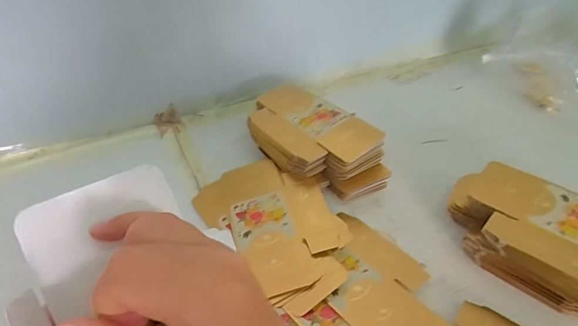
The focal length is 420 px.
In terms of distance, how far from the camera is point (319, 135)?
527mm

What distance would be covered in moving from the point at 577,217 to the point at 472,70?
45.6cm

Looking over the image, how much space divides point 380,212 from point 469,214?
0.317 ft

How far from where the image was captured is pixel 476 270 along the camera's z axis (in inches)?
16.91

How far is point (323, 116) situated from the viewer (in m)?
0.551

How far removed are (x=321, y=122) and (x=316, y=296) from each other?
230 millimetres

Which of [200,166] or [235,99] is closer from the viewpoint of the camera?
[200,166]

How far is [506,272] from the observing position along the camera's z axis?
1.360ft

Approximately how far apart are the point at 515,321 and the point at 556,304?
1.79 inches

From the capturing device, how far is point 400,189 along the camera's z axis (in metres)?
0.526

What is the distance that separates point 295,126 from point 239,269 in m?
0.391

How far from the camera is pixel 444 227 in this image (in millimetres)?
483

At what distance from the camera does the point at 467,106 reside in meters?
0.676

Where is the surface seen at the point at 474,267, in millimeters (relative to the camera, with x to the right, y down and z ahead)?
(191, 107, 432)

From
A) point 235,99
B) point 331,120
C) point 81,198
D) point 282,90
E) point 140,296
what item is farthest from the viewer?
point 235,99

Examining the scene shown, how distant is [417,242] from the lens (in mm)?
462

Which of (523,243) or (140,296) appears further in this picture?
(523,243)

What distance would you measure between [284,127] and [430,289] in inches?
10.12

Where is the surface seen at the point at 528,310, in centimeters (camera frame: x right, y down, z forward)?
(22.4, 13.7, 39.1)

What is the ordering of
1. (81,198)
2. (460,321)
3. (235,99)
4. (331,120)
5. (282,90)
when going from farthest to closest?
(235,99), (282,90), (331,120), (460,321), (81,198)

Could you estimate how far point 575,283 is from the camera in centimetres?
36.6

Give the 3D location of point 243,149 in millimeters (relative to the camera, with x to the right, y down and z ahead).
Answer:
(-64, -19, 593)
